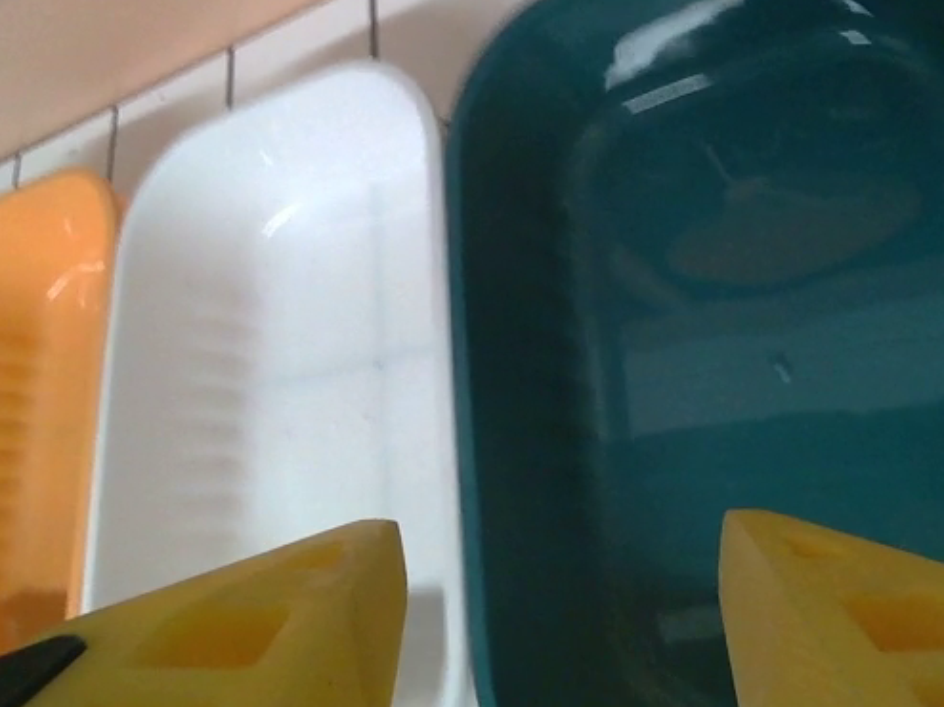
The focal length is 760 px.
the teal container at pixel 811,289 lateral position vs fingertips (metres; use signs: + is right) ... 0.083
forward gap from fingertips along the tool axis to the teal container at pixel 811,289 (metres) ... 0.145
